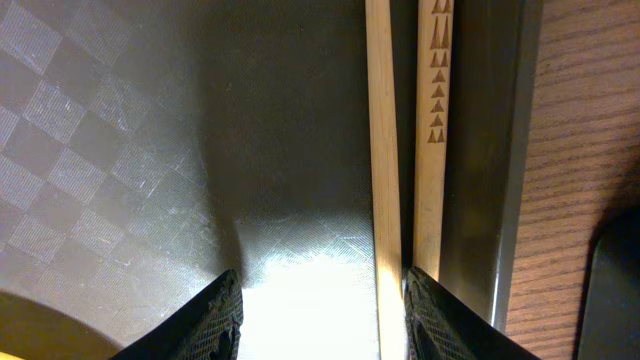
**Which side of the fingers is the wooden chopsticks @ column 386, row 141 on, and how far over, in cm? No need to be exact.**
Right by 2 centimeters.

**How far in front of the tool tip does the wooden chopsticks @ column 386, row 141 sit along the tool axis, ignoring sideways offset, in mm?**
Approximately 12 millimeters.

